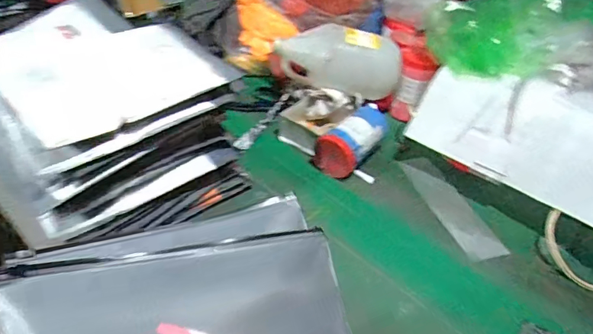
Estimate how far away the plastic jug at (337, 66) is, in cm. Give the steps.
Opposite edges: (273, 44), (401, 74)
Actual size ≈ 31.0 cm
Size in pixels = √((401 - 273)² + (74 - 44)²) = 131 px
Focal length ≈ 440 px
Depth = focal length · actual size / size in pixels = 440 · 31.0 / 131 = 104.1 cm
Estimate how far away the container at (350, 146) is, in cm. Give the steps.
Opposite edges: (320, 170), (380, 111)
Actual size ≈ 18.4 cm
Size in pixels = √((380 - 320)² + (170 - 111)²) = 84 px
Depth = focal length · actual size / size in pixels = 440 · 18.4 / 84 = 96.4 cm
